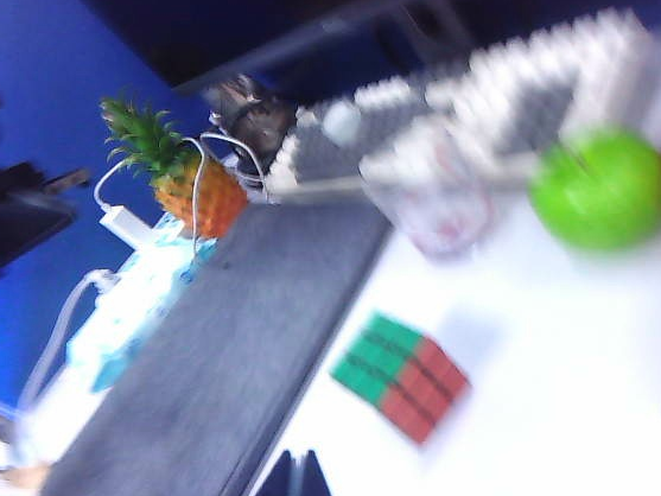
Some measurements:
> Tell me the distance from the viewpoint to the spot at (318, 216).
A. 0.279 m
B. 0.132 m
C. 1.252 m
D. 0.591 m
D.
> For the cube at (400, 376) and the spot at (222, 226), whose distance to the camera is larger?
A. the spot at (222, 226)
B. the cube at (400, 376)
A.
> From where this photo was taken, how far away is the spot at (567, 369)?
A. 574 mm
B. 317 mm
B.
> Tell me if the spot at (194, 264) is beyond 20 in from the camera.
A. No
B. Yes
B.
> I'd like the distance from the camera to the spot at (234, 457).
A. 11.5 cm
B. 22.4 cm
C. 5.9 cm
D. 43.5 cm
D.
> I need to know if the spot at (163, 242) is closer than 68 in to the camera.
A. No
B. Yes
B.
